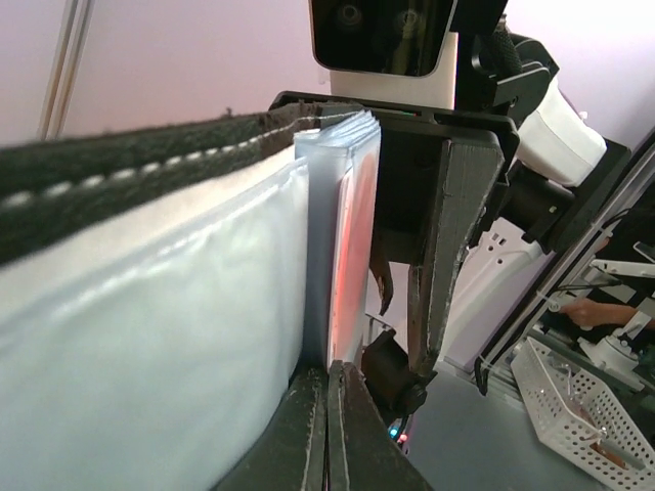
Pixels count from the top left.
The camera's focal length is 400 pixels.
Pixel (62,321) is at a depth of 41mm.
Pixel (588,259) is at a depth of 700mm.
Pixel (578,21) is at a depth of 615mm.
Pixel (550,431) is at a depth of 708mm.
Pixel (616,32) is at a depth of 613mm.
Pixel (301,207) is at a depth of 85mm.
